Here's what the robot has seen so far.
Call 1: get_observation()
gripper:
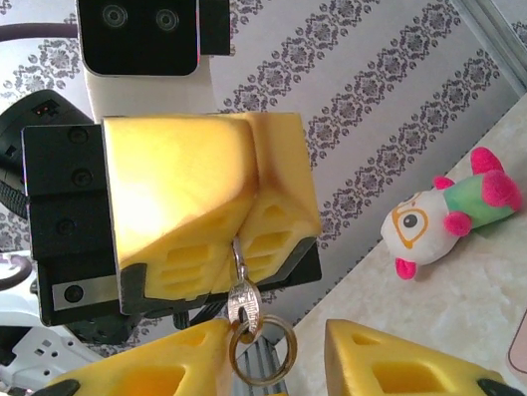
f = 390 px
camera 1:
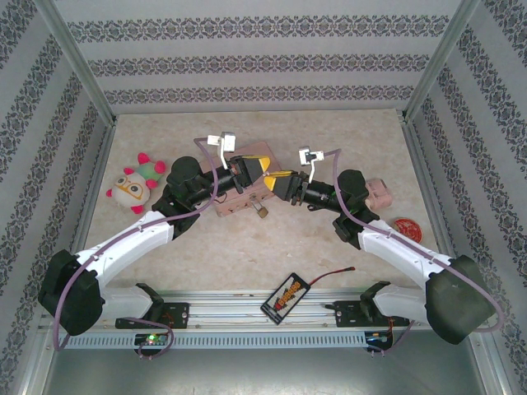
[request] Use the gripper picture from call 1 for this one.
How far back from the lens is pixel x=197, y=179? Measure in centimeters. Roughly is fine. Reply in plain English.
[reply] I'd estimate 8 cm.
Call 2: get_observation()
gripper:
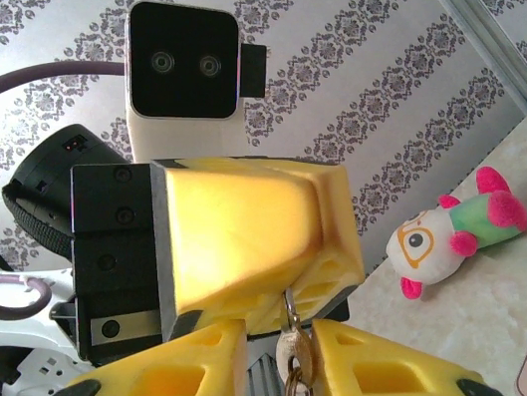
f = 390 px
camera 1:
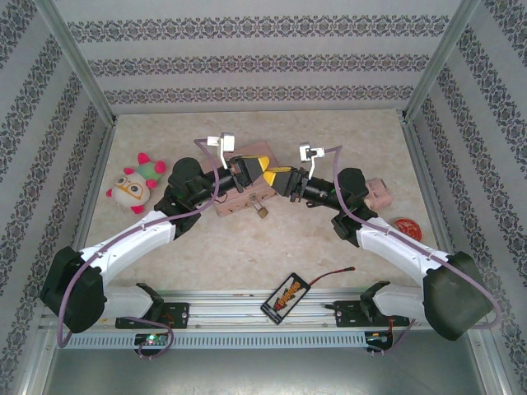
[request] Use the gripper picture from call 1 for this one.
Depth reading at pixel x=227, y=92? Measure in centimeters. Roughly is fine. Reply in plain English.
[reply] Its depth is about 69 cm.
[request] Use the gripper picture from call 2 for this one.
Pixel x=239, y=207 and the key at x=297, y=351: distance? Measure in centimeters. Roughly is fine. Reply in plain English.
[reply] Looks like 4 cm.
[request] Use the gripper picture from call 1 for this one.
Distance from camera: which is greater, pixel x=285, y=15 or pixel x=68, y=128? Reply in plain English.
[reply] I think pixel x=285, y=15.
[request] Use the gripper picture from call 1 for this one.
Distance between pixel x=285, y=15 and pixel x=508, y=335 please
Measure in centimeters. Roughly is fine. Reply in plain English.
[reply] It comes to 59 cm.
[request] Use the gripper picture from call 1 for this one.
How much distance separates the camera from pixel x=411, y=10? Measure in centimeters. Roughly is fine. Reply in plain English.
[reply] I'd say 71 cm.
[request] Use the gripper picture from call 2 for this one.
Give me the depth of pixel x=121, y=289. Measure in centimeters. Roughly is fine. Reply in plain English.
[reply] 14 cm or so.
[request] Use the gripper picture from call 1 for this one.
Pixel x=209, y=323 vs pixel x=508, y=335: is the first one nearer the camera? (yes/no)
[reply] Yes
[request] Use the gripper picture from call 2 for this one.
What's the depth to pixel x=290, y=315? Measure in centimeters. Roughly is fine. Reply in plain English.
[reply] It's about 9 cm away.
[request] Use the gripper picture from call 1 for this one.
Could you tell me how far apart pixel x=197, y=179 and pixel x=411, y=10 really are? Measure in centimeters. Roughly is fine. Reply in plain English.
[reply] Around 77 cm.
